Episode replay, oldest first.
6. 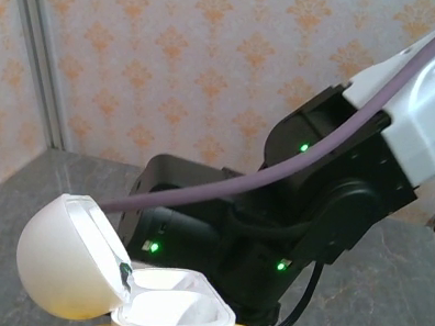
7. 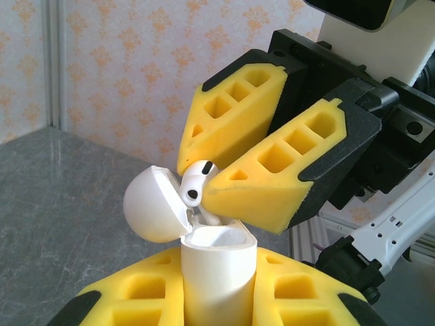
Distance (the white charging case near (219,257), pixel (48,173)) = 629 millimetres.
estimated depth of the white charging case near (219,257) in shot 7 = 63 millimetres.
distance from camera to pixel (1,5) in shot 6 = 712 millimetres.
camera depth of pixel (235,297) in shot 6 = 288 millimetres.
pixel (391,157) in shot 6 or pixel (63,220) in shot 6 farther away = Pixel (391,157) in shot 6.
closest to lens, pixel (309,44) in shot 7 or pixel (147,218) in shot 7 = Pixel (147,218) in shot 7.
